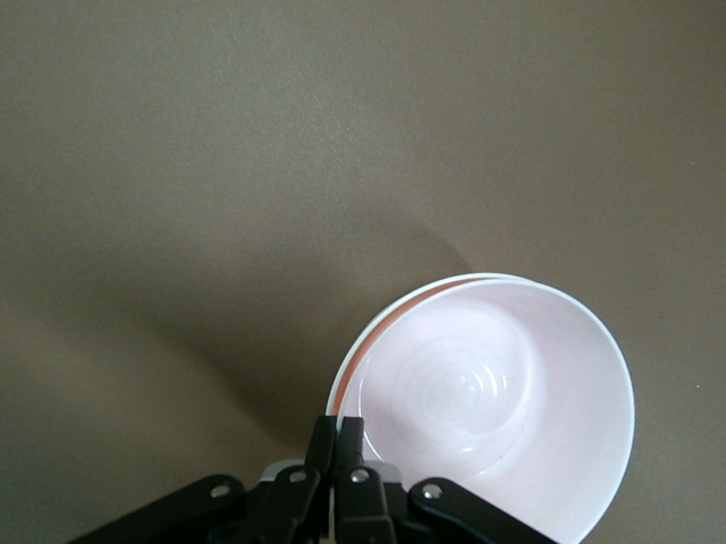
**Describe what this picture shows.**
A black gripper is at the edge of a round white container with an orange band beside its rim, over a plain brownish surface.

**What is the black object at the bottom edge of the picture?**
A gripper

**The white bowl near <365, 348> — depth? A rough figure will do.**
174mm.

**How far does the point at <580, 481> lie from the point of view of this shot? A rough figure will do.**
171mm.

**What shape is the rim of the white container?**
The rim of the container is round.

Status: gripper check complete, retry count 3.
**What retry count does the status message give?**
The retry count is 3.

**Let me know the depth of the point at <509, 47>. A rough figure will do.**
195mm.

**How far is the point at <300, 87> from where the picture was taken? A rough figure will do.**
185mm.

